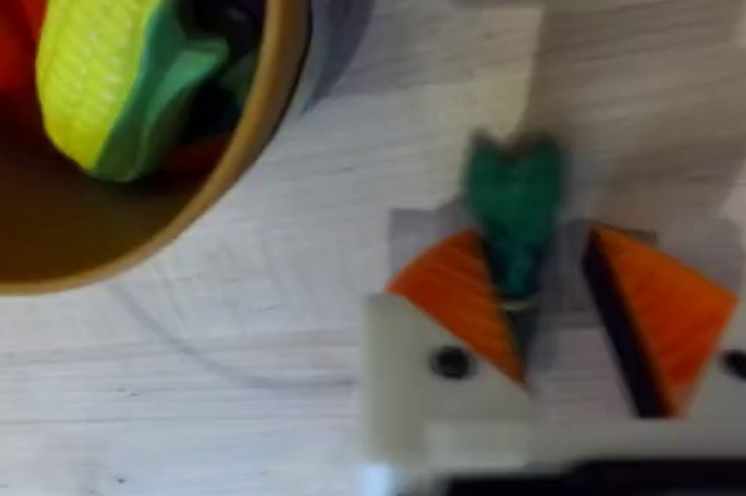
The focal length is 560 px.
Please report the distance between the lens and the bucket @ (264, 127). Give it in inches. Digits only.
4.2
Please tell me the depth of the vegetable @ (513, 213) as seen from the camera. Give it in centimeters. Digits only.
19.1
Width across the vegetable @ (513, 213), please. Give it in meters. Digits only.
0.029
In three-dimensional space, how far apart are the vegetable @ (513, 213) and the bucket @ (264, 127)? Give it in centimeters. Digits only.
10.7
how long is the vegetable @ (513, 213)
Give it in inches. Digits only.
2.2
